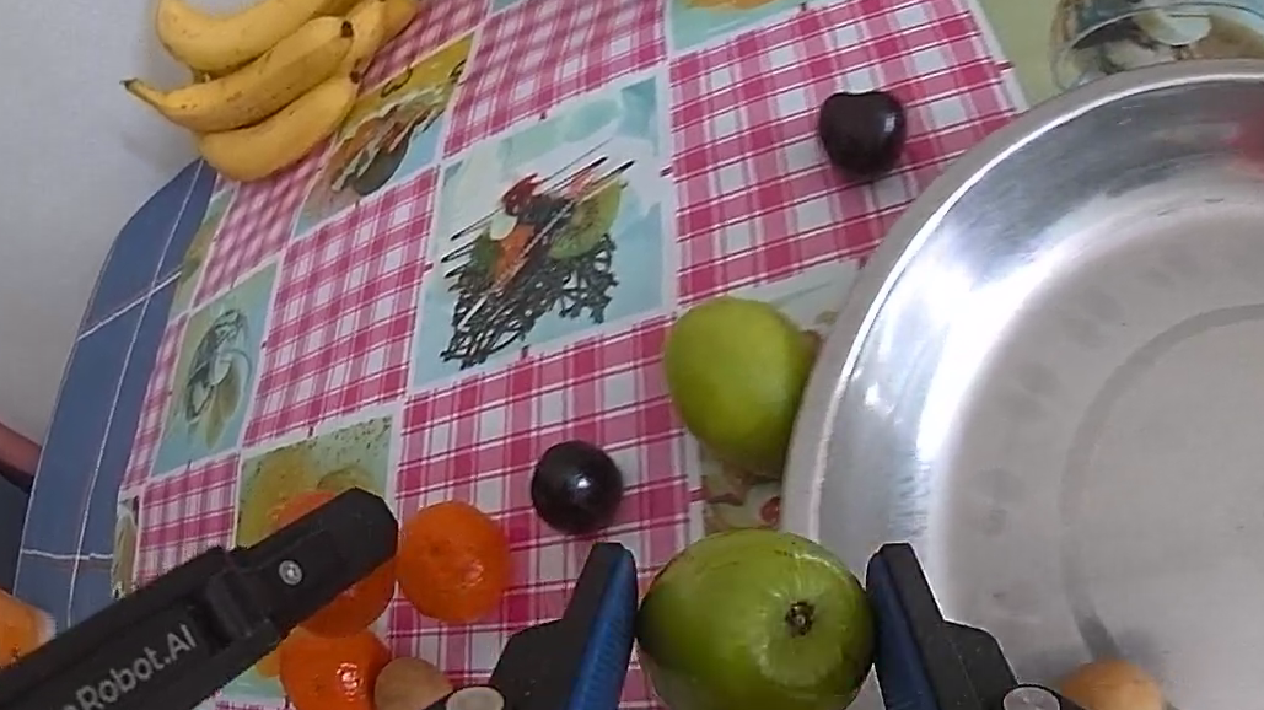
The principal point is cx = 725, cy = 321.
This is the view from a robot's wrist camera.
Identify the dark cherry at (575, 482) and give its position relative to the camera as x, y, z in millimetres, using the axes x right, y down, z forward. [-47, 33, 207]
